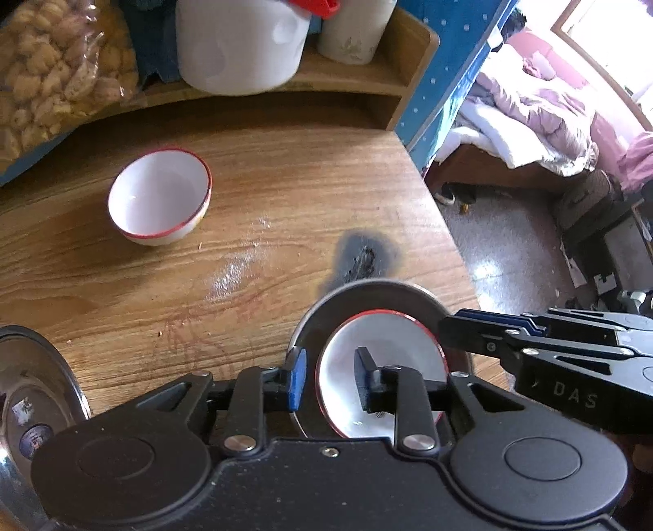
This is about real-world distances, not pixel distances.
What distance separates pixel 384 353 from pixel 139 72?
0.975 feet

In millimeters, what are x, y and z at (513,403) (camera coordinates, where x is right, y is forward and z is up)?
(53, 71, -35)

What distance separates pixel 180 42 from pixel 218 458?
10.53 inches

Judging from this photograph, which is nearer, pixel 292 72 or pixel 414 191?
pixel 292 72

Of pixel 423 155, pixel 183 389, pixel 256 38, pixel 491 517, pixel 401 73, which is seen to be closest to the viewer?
pixel 491 517

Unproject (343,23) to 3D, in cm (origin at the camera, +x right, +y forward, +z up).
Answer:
(1.4, 22.5, 25.5)

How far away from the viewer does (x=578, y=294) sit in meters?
1.41

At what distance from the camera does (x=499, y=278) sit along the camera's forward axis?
1279 mm

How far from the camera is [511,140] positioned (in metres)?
0.89

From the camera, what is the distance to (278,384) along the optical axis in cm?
10.1

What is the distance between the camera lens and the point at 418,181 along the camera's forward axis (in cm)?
31.3

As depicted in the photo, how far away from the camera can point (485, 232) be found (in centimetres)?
136.3

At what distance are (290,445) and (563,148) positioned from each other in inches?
59.11

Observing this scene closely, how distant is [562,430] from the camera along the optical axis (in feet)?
0.17

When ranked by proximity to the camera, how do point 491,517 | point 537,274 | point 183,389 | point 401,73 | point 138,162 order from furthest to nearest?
point 537,274
point 401,73
point 138,162
point 183,389
point 491,517

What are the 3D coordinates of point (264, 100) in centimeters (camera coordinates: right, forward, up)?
(-7.8, 31.5, 21.5)

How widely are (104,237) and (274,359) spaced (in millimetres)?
181

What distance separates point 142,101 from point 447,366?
0.31 meters

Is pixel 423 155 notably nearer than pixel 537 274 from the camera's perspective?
Yes

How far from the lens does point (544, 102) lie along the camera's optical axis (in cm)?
92.7

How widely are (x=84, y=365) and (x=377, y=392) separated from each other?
0.21m

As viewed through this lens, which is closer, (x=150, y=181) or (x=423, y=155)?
(x=150, y=181)

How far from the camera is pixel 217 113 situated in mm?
291
